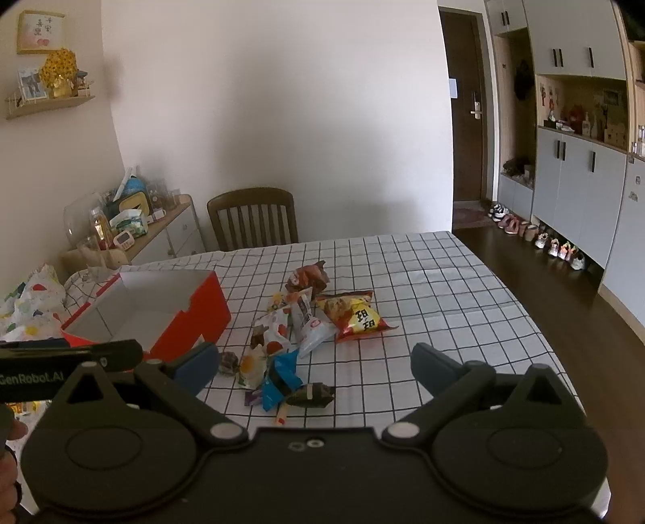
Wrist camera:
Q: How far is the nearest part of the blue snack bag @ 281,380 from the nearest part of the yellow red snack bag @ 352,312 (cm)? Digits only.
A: 6.1
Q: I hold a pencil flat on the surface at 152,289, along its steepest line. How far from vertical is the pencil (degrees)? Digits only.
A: 4
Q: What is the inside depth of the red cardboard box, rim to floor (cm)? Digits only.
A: 9.8
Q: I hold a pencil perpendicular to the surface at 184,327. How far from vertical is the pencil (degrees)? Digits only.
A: 86
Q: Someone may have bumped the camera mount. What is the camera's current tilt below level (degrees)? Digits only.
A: 29
